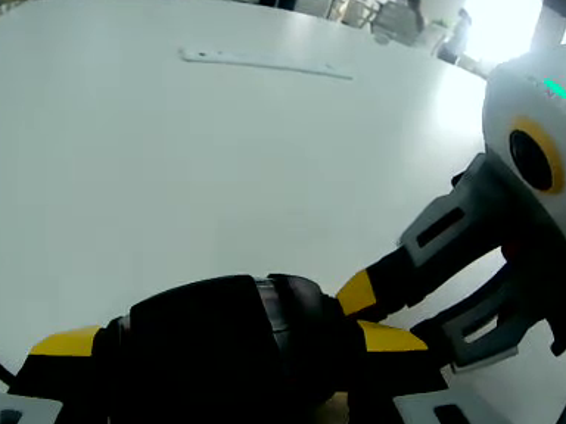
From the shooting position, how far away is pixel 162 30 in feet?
1.506

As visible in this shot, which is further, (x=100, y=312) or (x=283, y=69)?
(x=283, y=69)

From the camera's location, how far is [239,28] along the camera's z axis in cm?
56.8

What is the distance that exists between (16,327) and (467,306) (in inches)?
8.52

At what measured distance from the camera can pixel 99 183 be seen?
19.2 centimetres

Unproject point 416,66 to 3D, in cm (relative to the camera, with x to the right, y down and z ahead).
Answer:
(43.2, -43.6, 83.9)

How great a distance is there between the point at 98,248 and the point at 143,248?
2.8 cm

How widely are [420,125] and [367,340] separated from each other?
43.9 centimetres

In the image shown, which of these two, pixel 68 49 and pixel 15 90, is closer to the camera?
pixel 15 90

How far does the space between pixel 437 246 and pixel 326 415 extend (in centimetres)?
10.0

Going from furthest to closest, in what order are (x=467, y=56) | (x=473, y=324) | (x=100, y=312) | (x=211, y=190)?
(x=467, y=56) → (x=211, y=190) → (x=100, y=312) → (x=473, y=324)

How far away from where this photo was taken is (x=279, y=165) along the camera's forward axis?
0.266m

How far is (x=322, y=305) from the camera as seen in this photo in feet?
0.299

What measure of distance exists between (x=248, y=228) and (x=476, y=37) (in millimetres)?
5579

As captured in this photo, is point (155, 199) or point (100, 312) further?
point (155, 199)

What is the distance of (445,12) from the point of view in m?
4.179

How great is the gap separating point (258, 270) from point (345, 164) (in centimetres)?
15.7

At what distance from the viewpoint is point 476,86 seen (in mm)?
1100

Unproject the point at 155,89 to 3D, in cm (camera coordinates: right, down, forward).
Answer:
(-13.8, -13.3, 30.1)

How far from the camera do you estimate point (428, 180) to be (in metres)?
0.329

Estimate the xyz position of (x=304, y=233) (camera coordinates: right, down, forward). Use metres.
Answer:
(0.015, 0.015, 0.220)

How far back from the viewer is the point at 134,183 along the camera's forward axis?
0.203 meters

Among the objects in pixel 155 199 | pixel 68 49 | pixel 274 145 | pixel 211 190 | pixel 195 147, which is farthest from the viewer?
pixel 68 49
